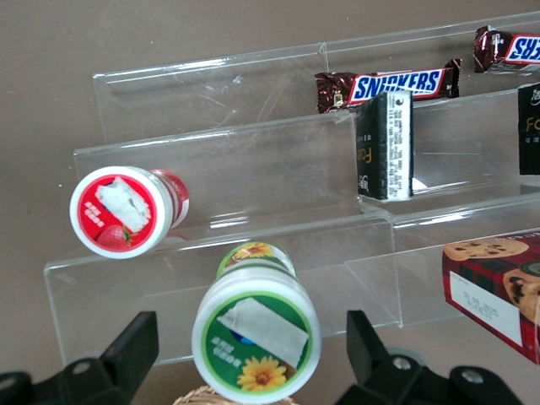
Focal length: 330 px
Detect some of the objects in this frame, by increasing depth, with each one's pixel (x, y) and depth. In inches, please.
- green white bottle: [256, 339]; 5.2 in
- red cookie box: [494, 282]; 6.6 in
- red white bottle: [116, 212]; 7.3 in
- Snickers bar: [495, 51]; 12.4 in
- Snickers bar: [336, 91]; 12.4 in

